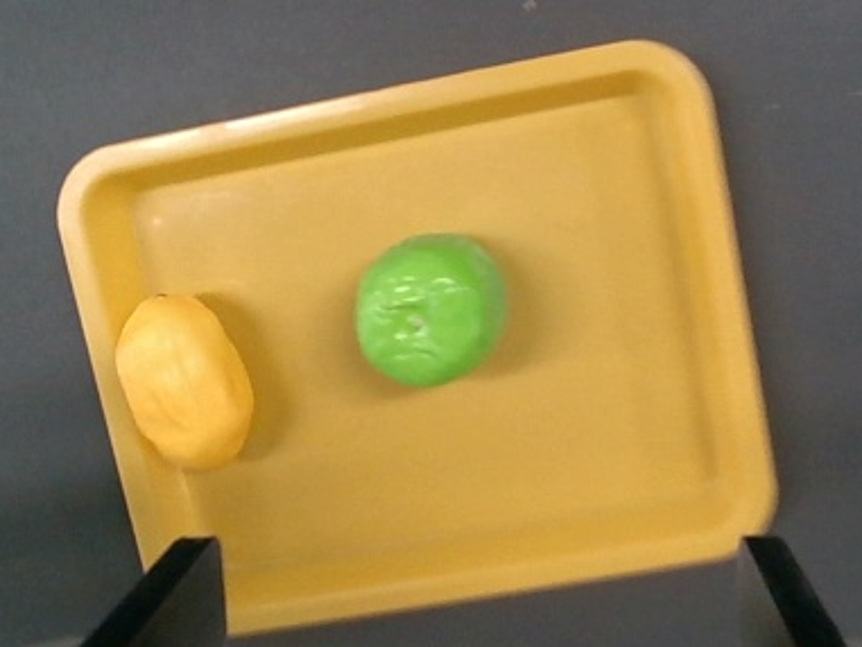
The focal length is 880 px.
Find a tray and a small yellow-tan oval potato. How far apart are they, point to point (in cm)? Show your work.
Tray: at (602, 449), depth ≈ 45.9 cm
Small yellow-tan oval potato: at (177, 358), depth ≈ 40.7 cm
Gap in the image plane ≈ 21.0 cm
Depth gap = 45.9 - 40.7 = 5.2 cm
Total distance = √(gap in the image plane² + depth gap²) = √(21.0² + 5.2²) = 21.6 cm
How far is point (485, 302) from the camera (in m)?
0.403
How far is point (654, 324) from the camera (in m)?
0.451
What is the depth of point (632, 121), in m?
0.441
